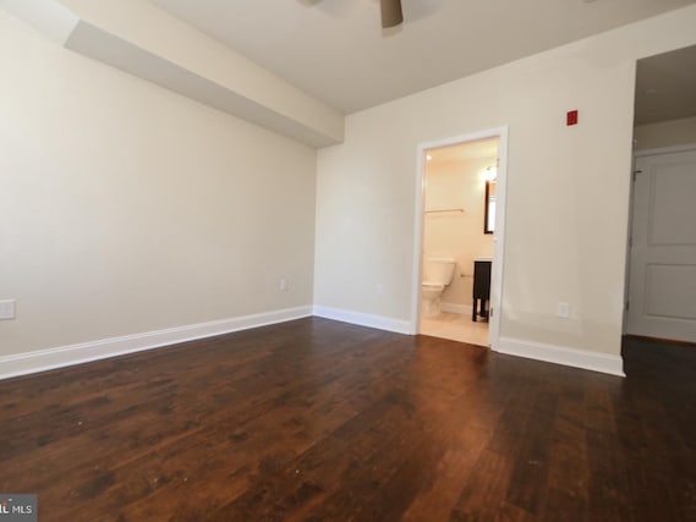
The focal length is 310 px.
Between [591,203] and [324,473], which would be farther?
[591,203]

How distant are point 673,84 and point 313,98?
3.08 m

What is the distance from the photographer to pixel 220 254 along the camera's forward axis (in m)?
3.01

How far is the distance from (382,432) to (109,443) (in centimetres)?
120

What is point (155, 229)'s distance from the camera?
2534mm

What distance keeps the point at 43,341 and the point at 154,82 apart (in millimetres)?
2077

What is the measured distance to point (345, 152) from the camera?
3694 millimetres

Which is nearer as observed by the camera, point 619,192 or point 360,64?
point 619,192

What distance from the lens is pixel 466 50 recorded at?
246 centimetres

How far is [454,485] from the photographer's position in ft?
3.70

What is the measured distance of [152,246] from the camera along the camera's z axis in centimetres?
252

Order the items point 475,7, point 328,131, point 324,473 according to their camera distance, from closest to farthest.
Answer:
point 324,473, point 475,7, point 328,131

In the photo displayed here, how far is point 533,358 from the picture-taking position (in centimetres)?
252

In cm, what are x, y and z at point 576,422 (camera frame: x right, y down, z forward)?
(117, 83, 159)

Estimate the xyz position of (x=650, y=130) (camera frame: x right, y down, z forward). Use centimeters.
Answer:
(319, -139, 329)

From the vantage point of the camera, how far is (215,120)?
287 centimetres

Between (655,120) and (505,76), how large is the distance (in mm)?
1856

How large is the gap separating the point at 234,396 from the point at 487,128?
2.89 metres

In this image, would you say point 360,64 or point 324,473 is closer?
point 324,473

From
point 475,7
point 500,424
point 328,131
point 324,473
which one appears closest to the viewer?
point 324,473

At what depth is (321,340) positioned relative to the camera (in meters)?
2.90

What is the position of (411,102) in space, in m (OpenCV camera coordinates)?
(0.65, -1.64, 3.18)

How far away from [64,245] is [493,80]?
11.8 feet
